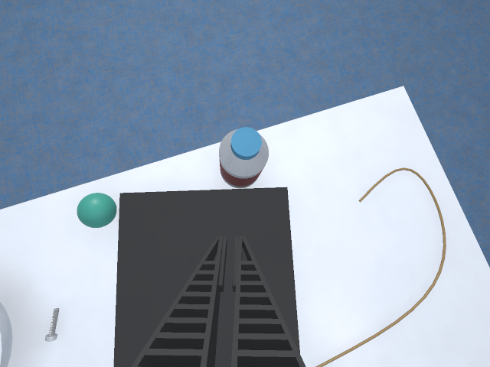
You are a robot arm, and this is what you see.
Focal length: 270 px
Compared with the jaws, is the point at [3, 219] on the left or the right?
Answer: Left.
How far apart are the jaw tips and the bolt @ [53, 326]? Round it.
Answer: 31 cm.
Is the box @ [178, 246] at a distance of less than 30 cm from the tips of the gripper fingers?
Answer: Yes.
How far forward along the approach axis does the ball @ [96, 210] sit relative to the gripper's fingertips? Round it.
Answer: 13 cm.
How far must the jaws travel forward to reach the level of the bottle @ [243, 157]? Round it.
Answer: 13 cm.
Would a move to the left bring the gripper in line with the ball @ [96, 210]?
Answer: Yes.
